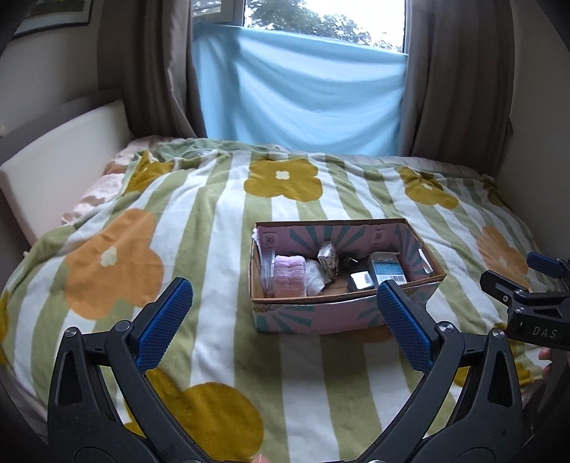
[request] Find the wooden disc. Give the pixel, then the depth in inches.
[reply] not visible
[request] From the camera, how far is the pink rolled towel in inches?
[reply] approx. 14.3 inches
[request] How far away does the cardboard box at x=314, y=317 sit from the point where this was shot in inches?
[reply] approx. 11.7 inches
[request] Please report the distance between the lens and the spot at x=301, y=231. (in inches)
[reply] approx. 16.7 inches
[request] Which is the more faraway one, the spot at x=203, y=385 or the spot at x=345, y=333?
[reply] the spot at x=345, y=333
